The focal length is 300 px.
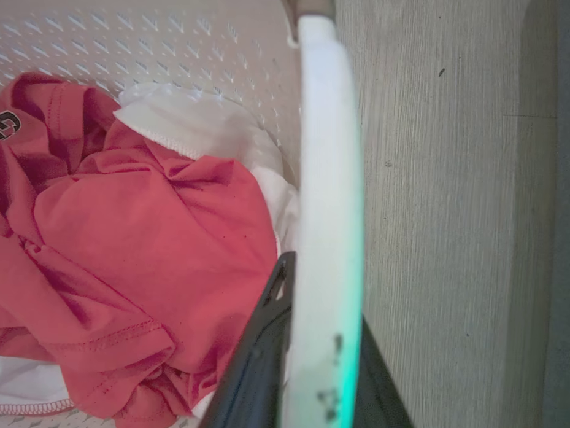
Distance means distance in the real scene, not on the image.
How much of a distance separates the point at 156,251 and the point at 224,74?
102 millimetres

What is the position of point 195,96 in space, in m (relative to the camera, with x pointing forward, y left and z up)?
(0.181, 0.053, 0.070)

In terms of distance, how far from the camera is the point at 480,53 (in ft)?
0.881

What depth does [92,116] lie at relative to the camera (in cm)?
19.6

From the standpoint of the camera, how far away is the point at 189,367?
16.5 cm

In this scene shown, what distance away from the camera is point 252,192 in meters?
0.177

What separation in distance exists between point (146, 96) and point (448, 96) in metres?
0.255

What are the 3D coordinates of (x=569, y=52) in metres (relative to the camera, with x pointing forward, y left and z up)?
(0.159, -0.166, 0.094)

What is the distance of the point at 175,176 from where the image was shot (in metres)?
0.180

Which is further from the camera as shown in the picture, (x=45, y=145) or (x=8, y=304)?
(x=45, y=145)

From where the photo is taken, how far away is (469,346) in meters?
0.248

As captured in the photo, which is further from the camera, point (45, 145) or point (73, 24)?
point (45, 145)

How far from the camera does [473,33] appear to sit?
27.1 cm

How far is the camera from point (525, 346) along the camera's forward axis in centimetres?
23.8

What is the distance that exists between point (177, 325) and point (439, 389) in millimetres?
224

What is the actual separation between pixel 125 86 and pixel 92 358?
15.5 centimetres

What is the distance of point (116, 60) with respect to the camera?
0.173 metres

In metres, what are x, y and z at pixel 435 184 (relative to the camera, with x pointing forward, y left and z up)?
(0.267, -0.137, 0.027)

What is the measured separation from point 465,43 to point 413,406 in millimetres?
334

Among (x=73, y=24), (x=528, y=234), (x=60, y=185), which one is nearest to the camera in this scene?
(x=73, y=24)

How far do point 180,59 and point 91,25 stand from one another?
44 millimetres

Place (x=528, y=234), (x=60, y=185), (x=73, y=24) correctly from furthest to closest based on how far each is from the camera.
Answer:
(x=528, y=234), (x=60, y=185), (x=73, y=24)

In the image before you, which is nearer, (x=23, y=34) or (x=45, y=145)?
(x=23, y=34)
